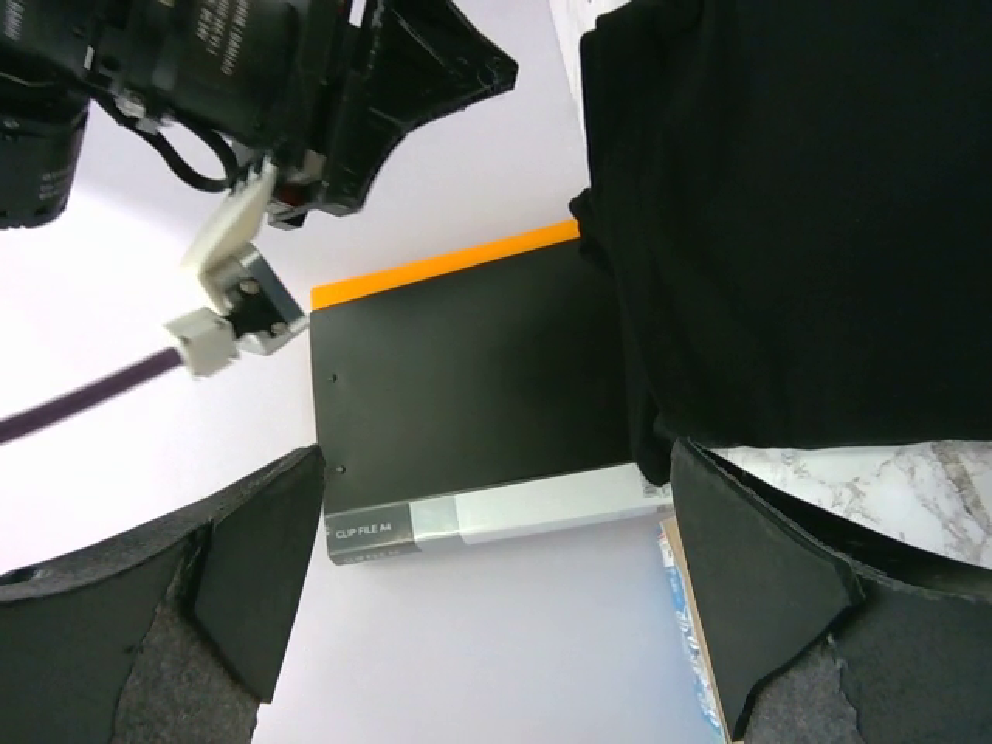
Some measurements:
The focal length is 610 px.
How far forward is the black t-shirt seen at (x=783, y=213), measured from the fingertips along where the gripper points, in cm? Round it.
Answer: 9 centimeters
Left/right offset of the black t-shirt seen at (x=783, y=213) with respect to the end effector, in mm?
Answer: Right 94 millimeters
